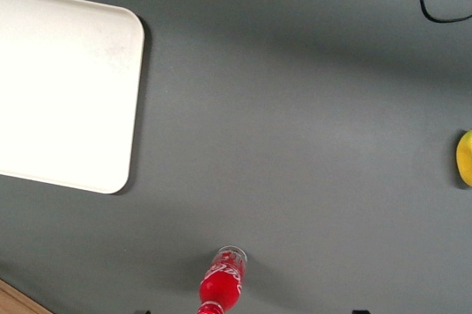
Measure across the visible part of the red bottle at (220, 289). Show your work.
Physical size ~ 5.1 cm
Endpoints: (202, 280), (238, 298)
Size in the image = sqrt((238 - 202)**2 + (298 - 280)**2) = 40 px
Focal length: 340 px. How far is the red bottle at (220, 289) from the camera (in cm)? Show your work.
Depth = focal length * physical size / size in the image = 340 * 5.1 / 40 = 43.3 cm
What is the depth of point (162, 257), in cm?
54.6
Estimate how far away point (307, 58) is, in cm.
49.1
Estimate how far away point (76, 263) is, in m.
0.55
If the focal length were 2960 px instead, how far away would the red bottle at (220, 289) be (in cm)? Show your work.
Depth = focal length * physical size / size in the image = 2960 * 5.1 / 40 = 377.4 cm
